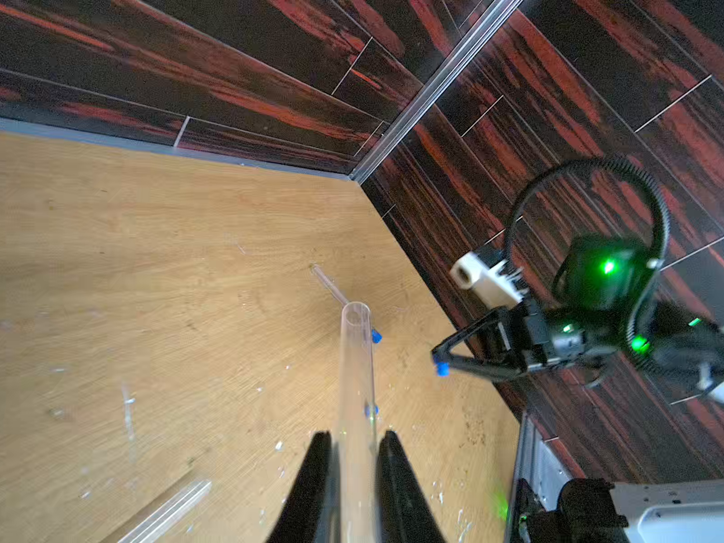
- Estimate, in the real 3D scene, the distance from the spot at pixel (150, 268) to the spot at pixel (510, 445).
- Roughly 0.713 m
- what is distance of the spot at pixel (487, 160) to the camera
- Roughly 0.721 m
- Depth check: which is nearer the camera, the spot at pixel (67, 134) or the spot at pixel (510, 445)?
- The spot at pixel (67, 134)
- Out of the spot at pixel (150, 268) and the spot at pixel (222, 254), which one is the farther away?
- The spot at pixel (222, 254)
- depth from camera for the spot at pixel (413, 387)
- Roughly 0.523 m
